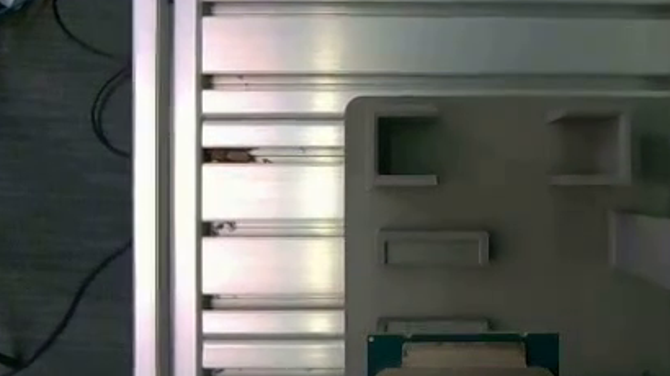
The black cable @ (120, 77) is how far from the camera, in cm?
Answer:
115.6 cm
